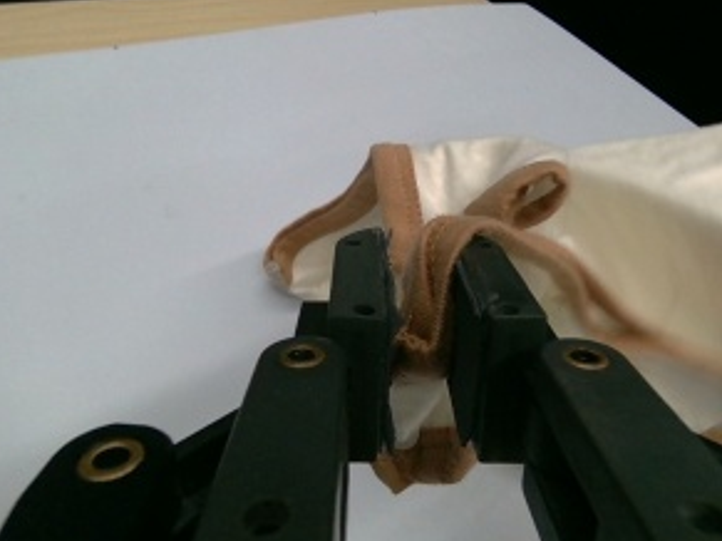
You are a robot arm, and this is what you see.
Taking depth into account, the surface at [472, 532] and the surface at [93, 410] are 142mm apart.
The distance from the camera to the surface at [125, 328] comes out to 213mm.
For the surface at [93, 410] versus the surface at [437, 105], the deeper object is the surface at [437, 105].
